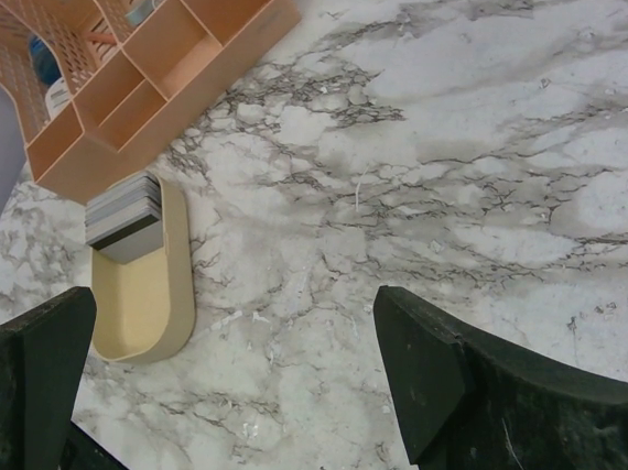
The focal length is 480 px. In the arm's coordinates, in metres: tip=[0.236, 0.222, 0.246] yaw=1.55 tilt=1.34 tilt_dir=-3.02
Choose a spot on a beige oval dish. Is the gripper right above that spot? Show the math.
Beige oval dish: at (141, 288)
Going straight down, the gripper lands at: (421, 380)
Error right in the picture ≈ -0.265 m
Error up in the picture ≈ 0.111 m
Picture right, in the arm's axes = (cos(yaw), sin(yaw)) = (cos(1.55), sin(1.55)) = (0.021, 1.000)
Picture up, in the arm's axes = (-sin(yaw), cos(yaw)) = (-1.000, 0.021)
Move = error right · picture right + error up · picture up = -0.265 · (0.021, 1.000) + 0.111 · (-1.000, 0.021) = (-0.117, -0.263) m
Goal = tip + move = (0.236, 0.222) + (-0.117, -0.263) = (0.119, -0.041) m
Distance to move = √((-0.117)² + (-0.263)²) = 0.288 m
Lined up (within 0.02 m)? 0.288 ≥ 0.02, so no
